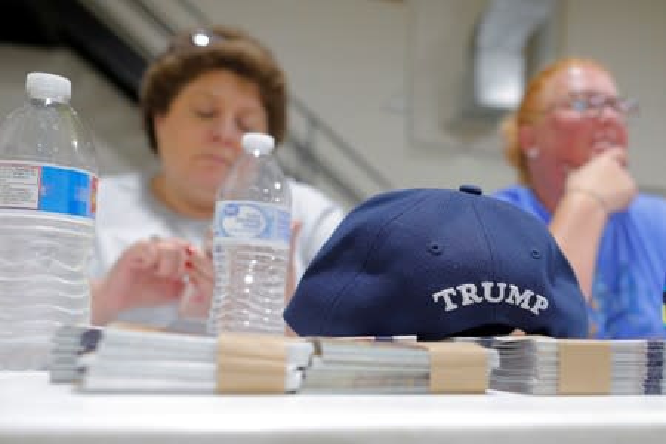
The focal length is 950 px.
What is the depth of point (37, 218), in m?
0.656
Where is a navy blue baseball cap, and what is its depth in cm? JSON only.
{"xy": [438, 271], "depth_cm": 62.1}
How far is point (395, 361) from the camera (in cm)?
54.6
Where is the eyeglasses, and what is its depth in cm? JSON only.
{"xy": [597, 105], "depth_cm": 115.4}
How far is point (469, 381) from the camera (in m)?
0.559
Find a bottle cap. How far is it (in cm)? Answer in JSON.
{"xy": [48, 86], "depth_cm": 72.9}
